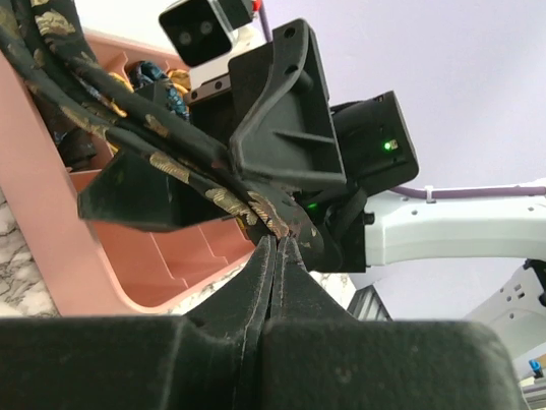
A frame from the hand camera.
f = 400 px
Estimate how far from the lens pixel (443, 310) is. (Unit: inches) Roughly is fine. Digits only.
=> 31
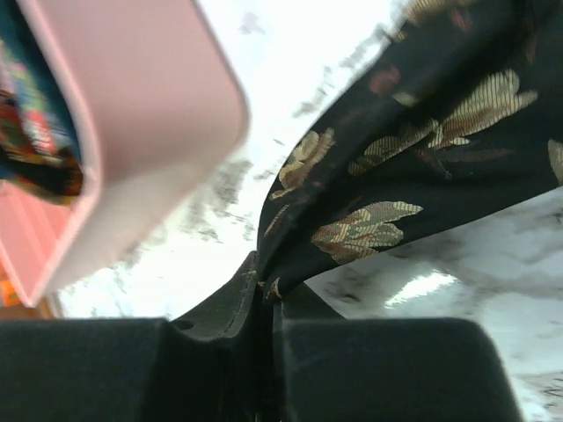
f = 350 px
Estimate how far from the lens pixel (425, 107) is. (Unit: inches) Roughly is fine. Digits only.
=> 4
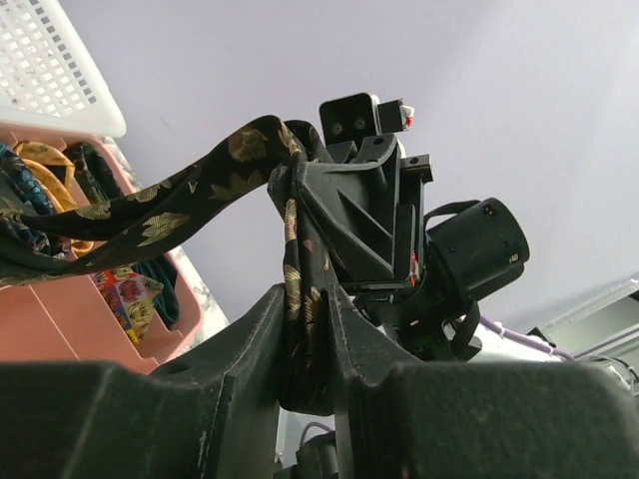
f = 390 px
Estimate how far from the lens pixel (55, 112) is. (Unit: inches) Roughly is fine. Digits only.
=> 17
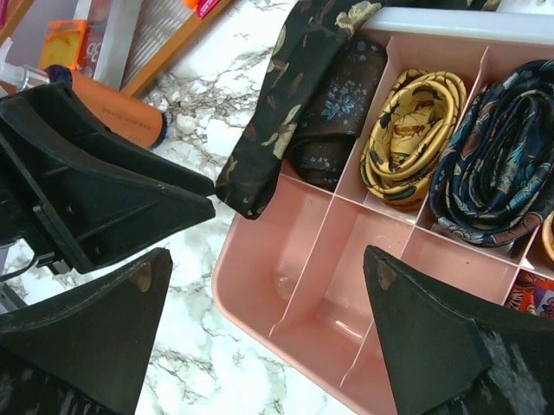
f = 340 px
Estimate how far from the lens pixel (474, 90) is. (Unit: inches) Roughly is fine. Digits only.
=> 8
